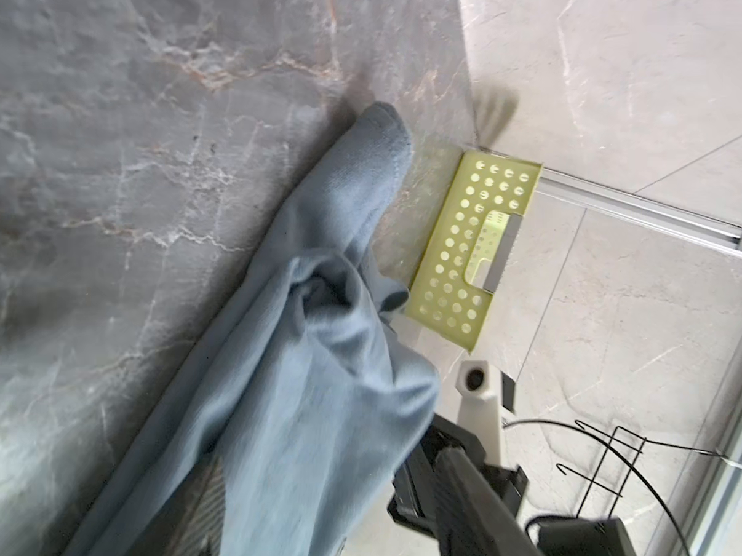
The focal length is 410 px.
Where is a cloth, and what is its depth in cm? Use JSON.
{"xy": [301, 391], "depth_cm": 16.2}
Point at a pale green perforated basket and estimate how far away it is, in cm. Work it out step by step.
Location: (494, 183)
Edge pixels: (437, 332), (503, 157)
Apparent size = √((503 - 437)² + (332 - 157)²) = 187 px
Physical size ≈ 19.2 cm
Depth = focal length · physical size / apparent size = 410 · 19.2 / 187 = 42.1 cm
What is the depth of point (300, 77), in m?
0.135
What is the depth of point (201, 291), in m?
0.128
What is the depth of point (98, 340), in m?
0.099
